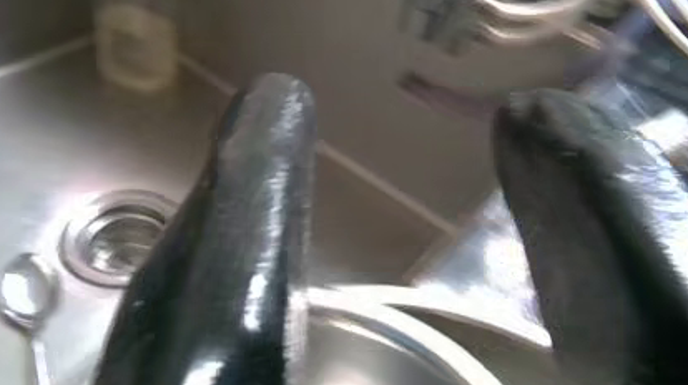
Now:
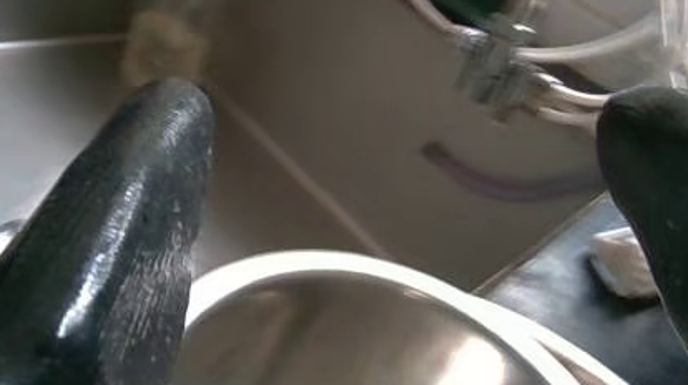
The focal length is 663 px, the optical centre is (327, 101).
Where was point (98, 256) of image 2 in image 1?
on the gripper
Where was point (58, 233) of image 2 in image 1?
on the gripper
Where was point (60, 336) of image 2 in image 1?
on the gripper
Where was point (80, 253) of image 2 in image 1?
on the gripper
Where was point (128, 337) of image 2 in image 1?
on the gripper
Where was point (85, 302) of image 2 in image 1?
on the gripper
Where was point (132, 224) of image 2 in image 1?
on the gripper
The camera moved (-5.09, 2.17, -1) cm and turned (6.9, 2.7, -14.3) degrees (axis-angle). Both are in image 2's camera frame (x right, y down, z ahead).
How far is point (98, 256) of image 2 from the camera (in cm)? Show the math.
Same point in image 1: it moves with the camera, so can't triangulate
Depth ≈ 5.9 cm
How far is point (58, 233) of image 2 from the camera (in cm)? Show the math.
Same point in image 1: it moves with the camera, so can't triangulate
Depth ≈ 6.0 cm
